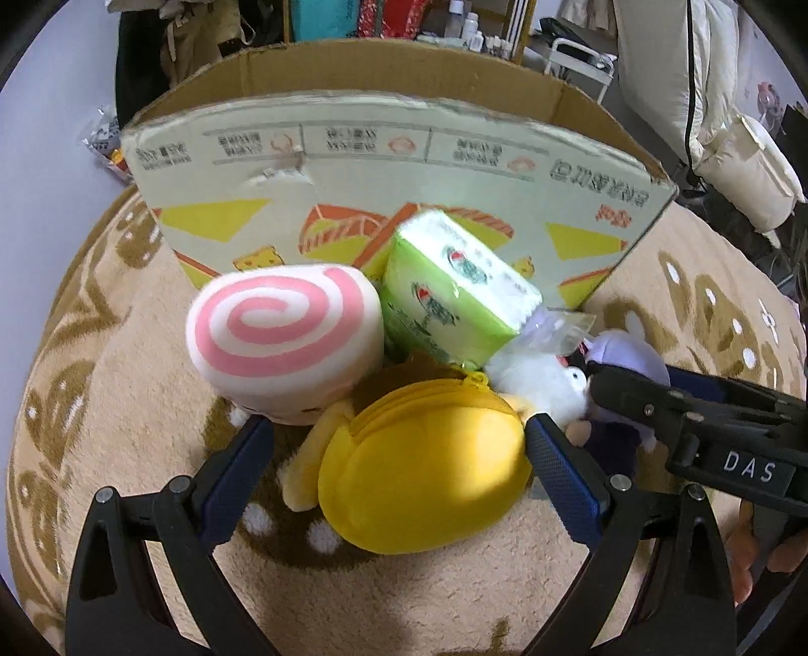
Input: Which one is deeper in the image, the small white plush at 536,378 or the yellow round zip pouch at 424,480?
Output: The small white plush, I'd say.
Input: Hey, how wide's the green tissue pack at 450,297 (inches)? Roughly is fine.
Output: 2 in, roughly.
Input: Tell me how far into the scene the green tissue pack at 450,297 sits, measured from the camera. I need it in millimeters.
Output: About 98 mm from the camera.
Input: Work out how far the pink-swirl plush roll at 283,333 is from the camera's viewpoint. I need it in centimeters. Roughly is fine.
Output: About 10 cm from the camera.
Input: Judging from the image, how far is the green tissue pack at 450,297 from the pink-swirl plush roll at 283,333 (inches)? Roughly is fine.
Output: That's roughly 2 in.
